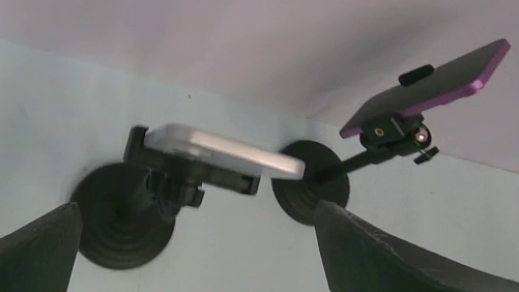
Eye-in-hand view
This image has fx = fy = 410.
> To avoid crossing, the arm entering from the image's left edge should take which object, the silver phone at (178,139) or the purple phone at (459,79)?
The silver phone.
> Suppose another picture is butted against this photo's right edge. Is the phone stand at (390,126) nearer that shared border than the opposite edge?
Yes.
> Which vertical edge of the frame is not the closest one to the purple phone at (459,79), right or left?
Left.
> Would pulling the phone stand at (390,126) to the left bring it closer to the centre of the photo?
Yes.
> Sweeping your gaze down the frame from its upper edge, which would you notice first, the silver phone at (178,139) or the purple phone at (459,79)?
The purple phone.
